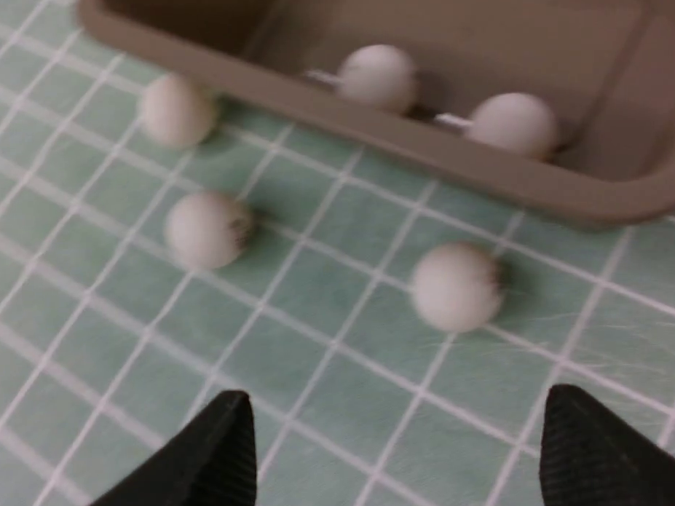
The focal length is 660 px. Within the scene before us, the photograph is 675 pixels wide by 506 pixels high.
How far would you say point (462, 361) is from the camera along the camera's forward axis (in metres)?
0.263

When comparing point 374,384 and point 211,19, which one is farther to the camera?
point 211,19

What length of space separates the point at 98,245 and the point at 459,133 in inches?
7.64

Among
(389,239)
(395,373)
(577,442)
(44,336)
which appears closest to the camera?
(577,442)

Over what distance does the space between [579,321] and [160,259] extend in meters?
0.202

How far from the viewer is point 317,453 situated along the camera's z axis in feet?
0.877

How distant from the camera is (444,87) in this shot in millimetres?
322

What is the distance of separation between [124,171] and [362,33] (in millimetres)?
149

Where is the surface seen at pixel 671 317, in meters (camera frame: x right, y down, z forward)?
(0.126, 0.025, 0.244)

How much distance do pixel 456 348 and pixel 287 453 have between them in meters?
0.082

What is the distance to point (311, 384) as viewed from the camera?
0.922 feet

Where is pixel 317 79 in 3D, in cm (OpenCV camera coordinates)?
(-1.1, -9.1, 35.0)

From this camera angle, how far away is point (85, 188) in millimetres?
374

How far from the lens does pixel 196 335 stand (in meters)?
0.310

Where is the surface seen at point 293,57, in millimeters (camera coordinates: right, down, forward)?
(-24, -106, 362)

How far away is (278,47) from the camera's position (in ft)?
1.211

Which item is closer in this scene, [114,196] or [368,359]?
[368,359]

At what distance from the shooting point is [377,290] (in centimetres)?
28.9

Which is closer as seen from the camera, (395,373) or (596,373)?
(596,373)

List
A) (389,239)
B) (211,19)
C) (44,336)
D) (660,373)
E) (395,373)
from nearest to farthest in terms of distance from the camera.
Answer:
1. (660,373)
2. (395,373)
3. (389,239)
4. (44,336)
5. (211,19)

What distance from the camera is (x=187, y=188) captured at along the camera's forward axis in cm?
35.1

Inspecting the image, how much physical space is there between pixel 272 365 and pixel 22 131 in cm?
23.5

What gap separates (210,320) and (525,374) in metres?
0.145
